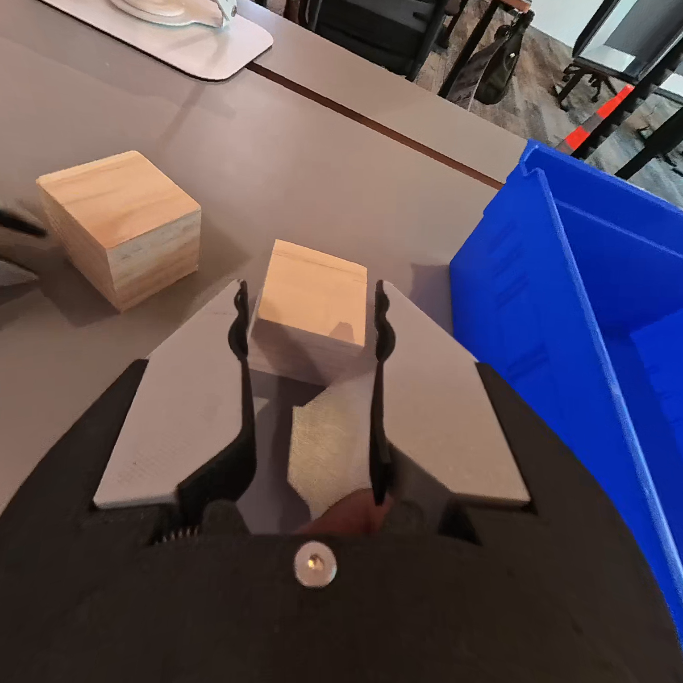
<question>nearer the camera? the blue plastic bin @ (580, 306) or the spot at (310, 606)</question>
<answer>the spot at (310, 606)</answer>
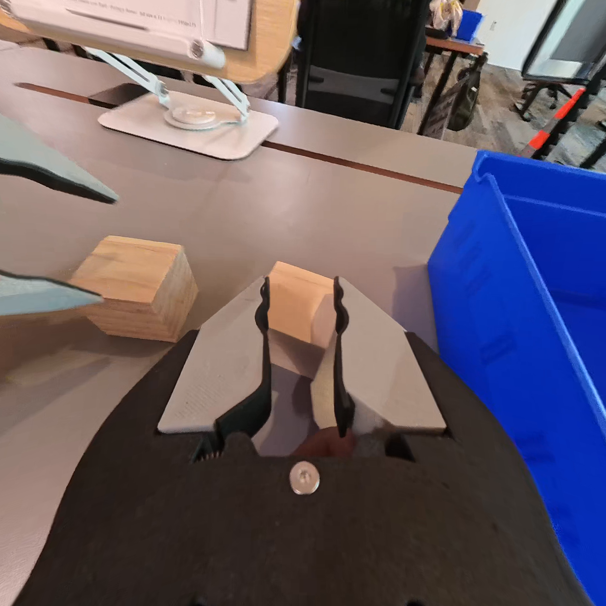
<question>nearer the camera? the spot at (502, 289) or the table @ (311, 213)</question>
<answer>the spot at (502, 289)</answer>
